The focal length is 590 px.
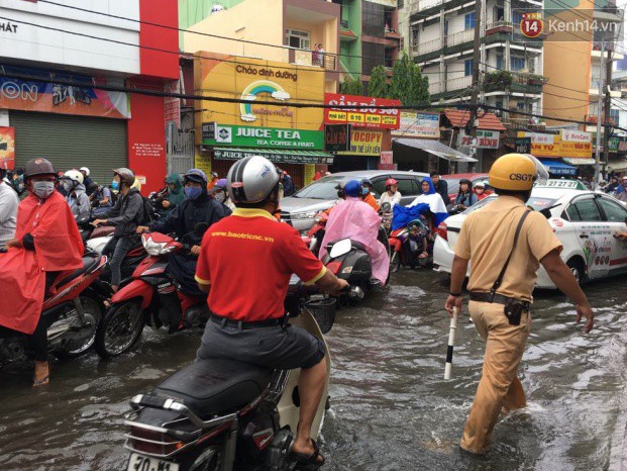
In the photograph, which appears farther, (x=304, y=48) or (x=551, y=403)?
(x=304, y=48)

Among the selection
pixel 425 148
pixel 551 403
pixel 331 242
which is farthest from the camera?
pixel 425 148

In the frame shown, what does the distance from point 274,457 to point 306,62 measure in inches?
1003

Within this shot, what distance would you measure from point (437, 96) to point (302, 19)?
14.9m

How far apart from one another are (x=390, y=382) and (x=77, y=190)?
284 inches

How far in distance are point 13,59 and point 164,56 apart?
14.7ft

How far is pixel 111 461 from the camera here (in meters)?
3.57

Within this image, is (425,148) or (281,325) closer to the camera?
(281,325)

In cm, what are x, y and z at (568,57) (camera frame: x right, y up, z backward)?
(1905, 1329, -4379)

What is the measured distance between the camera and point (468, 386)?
4.86 meters

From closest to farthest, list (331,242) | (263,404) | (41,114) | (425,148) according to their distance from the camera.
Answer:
(263,404) < (331,242) < (41,114) < (425,148)

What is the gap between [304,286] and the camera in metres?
3.09

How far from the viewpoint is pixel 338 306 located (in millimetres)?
7675

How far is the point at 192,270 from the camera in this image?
5.58 m

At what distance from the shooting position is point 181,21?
38188 millimetres

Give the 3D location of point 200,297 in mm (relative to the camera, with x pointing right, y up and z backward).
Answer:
(-1099, -604, -5685)

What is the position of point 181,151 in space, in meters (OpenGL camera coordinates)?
(-4.75, 3.03, -21.04)

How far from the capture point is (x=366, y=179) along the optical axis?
1120cm

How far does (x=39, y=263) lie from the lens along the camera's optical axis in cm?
469

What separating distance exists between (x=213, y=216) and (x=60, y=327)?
179cm

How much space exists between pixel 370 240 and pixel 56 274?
3.94 m

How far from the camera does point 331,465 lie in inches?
139

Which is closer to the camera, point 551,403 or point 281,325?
point 281,325
